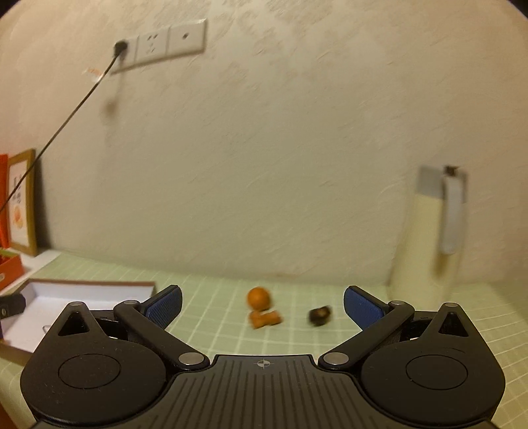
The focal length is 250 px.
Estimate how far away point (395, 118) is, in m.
0.399
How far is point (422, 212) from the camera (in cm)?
34.3
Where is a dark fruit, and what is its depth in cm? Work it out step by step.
Location: (319, 315)
Opposite edges: (307, 319), (331, 314)
Span in the image = sqrt((331 - 307)^2 + (319 - 314)^2) = 25 px
Real span ≈ 3.8 cm
Depth = focal length * real span / span in the image = 250 * 3.8 / 25 = 38.0 cm
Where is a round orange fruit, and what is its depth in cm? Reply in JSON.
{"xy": [258, 297], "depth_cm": 40.5}
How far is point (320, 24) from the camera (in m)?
0.362
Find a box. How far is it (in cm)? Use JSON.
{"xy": [82, 284], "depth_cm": 37.8}
